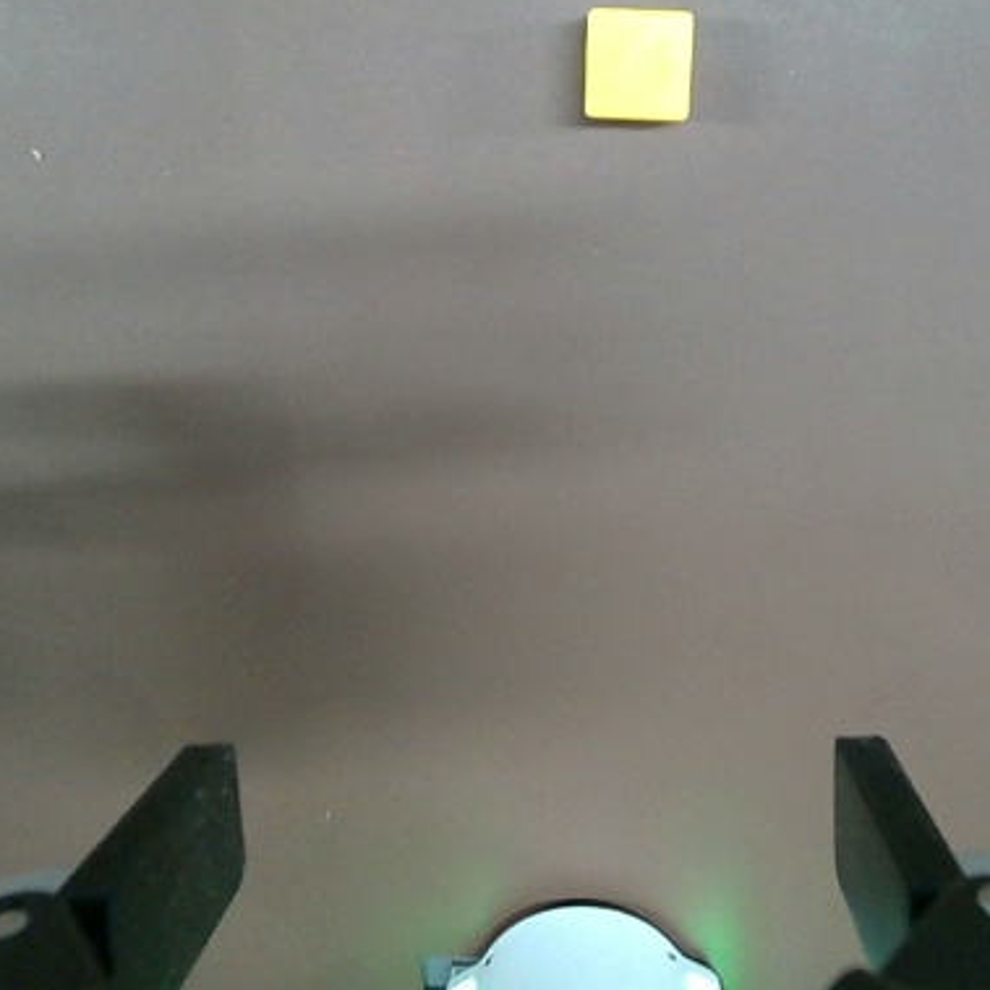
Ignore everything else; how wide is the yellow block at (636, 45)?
4.9 centimeters
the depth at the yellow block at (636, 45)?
46.8 centimeters
